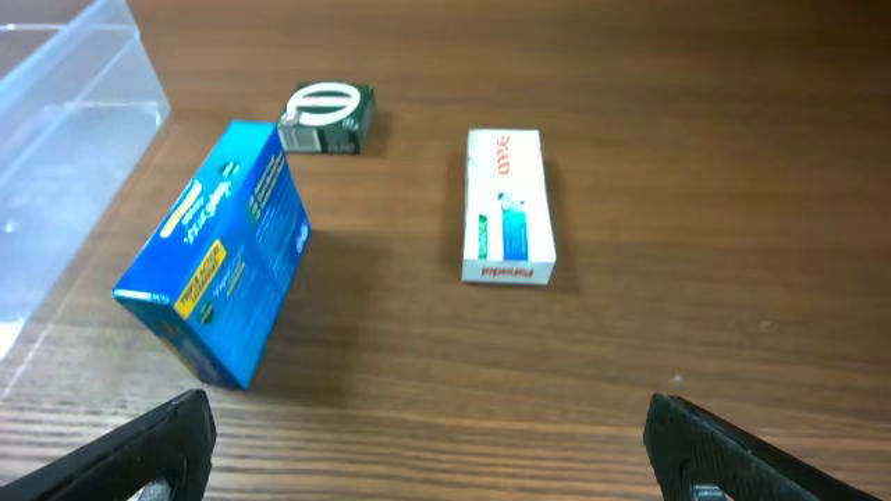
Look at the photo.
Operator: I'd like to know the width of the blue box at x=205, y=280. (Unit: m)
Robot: 0.107m.
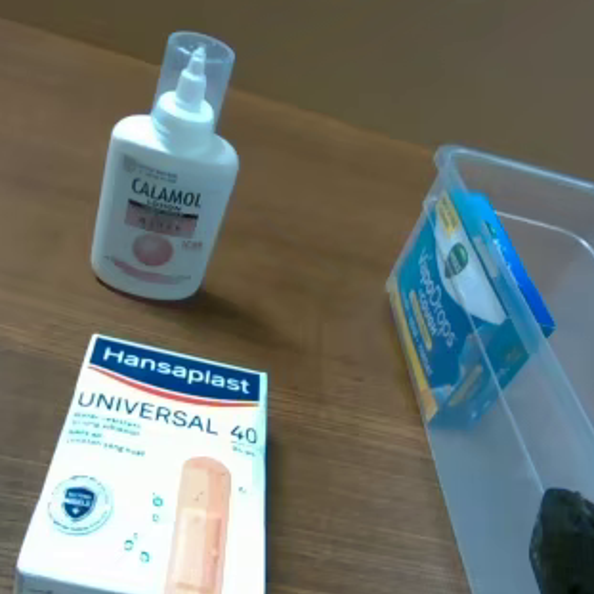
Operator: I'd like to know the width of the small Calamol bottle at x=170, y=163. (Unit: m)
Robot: 0.061m.
